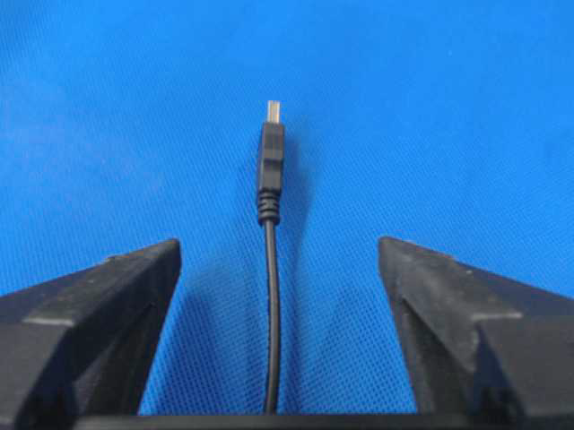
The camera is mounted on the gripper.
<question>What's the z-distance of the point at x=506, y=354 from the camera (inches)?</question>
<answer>3.3 in</answer>
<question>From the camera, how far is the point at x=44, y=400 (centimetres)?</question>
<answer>8.3 cm</answer>
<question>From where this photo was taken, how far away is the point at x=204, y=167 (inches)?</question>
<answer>7.7 in</answer>
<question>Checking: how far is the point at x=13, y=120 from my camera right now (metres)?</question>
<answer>0.206 m</answer>
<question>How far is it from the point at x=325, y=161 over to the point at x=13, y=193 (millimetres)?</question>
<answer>102 mm</answer>
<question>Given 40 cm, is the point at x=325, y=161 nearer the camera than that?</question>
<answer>yes</answer>
